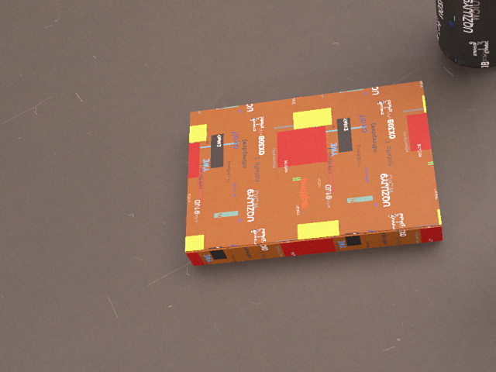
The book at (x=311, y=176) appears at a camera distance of 24.6 inches.
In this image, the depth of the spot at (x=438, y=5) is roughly 25.1 inches.
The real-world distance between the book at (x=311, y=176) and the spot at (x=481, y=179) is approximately 4.7 inches.
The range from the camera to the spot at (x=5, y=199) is 27.6 inches.
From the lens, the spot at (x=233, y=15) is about 29.5 inches away.
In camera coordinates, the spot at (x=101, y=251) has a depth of 25.9 inches.
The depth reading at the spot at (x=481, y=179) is 24.3 inches.
